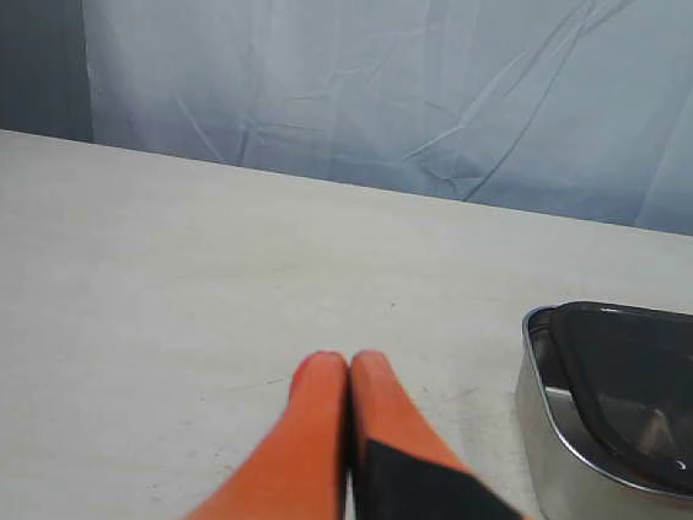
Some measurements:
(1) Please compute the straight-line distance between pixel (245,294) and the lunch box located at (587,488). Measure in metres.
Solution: 0.272m
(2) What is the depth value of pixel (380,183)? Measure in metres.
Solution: 0.767m
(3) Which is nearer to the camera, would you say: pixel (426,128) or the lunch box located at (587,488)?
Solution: The lunch box located at (587,488)
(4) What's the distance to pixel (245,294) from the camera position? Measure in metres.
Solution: 0.474m
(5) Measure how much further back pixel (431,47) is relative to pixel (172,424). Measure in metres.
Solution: 0.324m
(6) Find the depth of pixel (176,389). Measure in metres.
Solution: 0.379m
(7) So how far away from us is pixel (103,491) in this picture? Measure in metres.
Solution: 0.312m
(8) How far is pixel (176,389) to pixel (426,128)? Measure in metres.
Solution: 0.470m
